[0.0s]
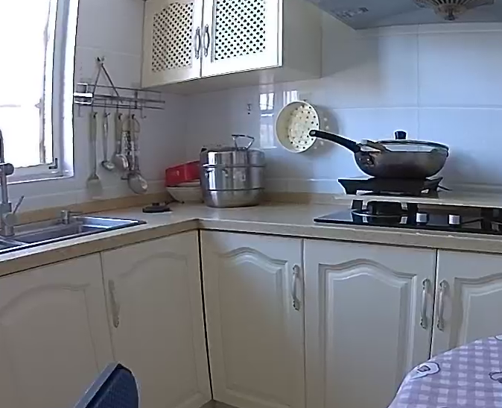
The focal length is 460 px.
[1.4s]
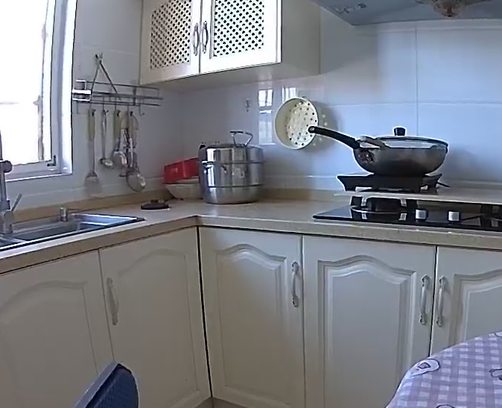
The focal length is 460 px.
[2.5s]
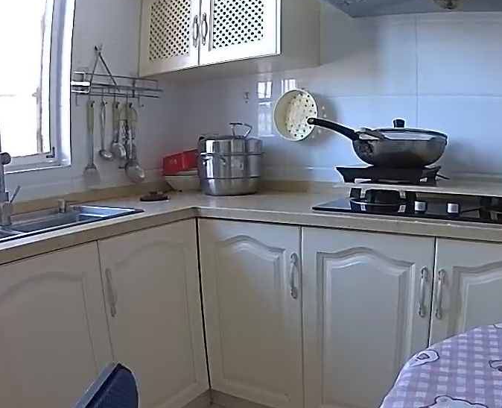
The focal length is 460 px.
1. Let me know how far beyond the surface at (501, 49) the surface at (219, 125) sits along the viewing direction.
approx. 0.74 m
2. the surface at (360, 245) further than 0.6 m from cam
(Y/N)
Y
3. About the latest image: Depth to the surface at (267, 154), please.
approx. 2.07 m
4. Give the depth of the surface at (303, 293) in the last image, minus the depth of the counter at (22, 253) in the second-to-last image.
0.37 m
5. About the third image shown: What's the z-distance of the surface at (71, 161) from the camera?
approx. 1.80 m
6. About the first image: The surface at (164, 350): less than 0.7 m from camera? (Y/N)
N
